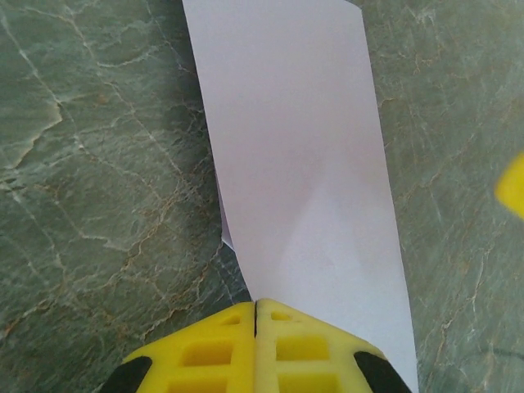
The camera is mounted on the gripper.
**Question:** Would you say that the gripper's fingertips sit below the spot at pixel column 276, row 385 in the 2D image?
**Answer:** No.

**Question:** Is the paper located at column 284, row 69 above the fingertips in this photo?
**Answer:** Yes.

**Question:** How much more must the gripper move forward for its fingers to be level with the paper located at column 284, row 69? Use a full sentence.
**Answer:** The axial distance from the jaws to the paper located at column 284, row 69 is 0.064 meters.

